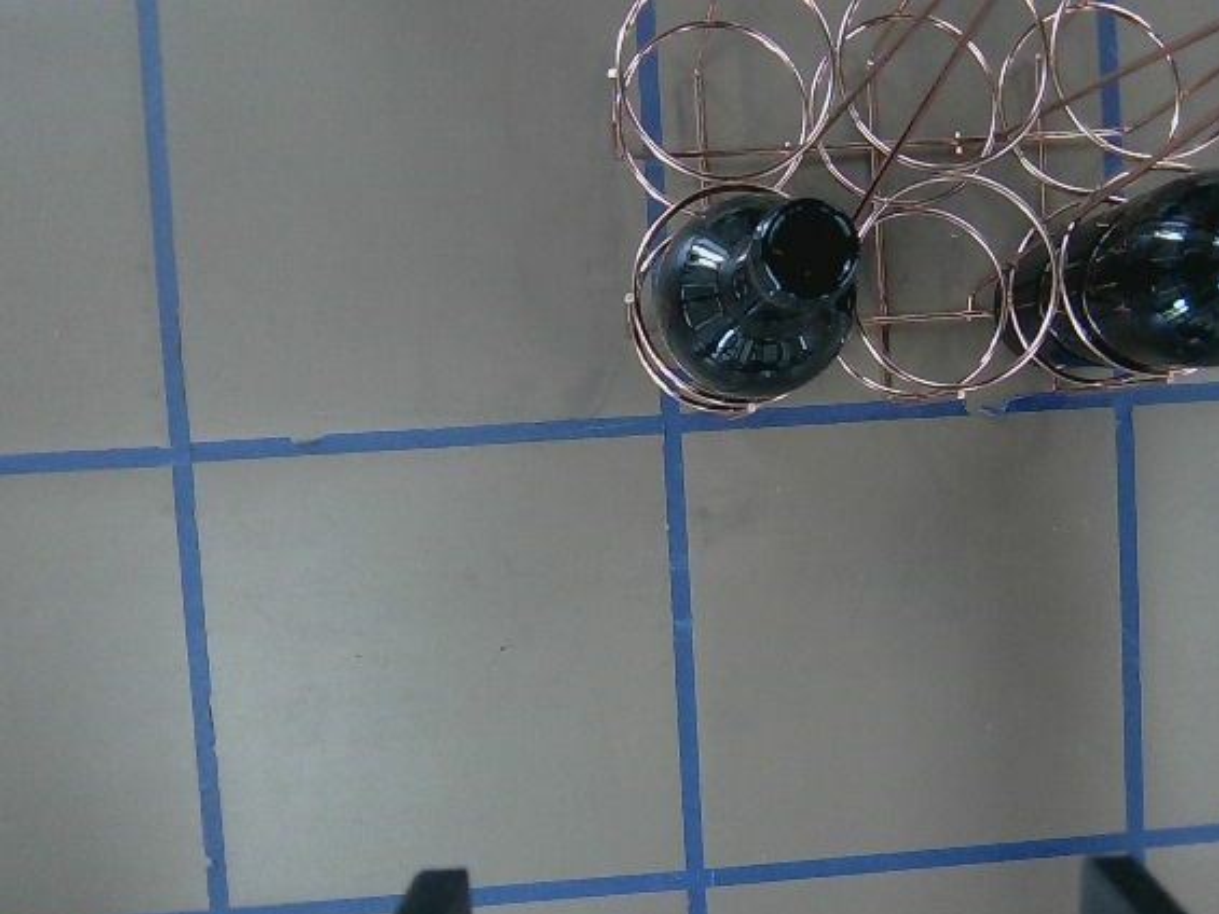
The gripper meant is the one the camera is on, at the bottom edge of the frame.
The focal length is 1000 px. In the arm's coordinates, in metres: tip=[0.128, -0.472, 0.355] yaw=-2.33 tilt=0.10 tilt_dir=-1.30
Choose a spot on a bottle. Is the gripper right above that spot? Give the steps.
Bottle: pixel (756, 279)
Going straight down, the gripper lands at: (685, 623)
Error right in the picture ≈ 0.011 m
Error up in the picture ≈ 0.121 m
Picture right, in the arm's axes = (cos(yaw), sin(yaw)) = (cos(-2.33), sin(-2.33)) = (-0.688, -0.725)
Picture up, in the arm's axes = (-sin(yaw), cos(yaw)) = (0.725, -0.688)
Move = error right · picture right + error up · picture up = 0.011 · (-0.688, -0.725) + 0.121 · (0.725, -0.688) = (0.080, -0.091) m
New position = tip + move = (0.128, -0.472) + (0.080, -0.091) = (0.208, -0.563) m
Distance to move = √(0.080² + (-0.091)²) = 0.121 m
Lined up (within 0.02 m)? 0.121 ≥ 0.02, so no
